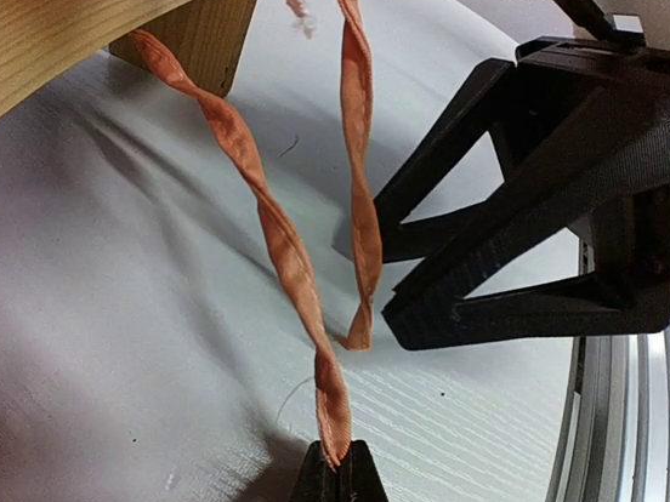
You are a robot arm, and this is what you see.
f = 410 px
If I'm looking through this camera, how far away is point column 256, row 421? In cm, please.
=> 10.0 cm.
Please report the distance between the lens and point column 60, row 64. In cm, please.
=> 7.2 cm.
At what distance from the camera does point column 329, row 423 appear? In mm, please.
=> 98 mm.
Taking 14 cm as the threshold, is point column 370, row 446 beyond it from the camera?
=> No.
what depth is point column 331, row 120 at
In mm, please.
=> 179 mm.
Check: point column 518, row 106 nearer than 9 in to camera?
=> Yes.
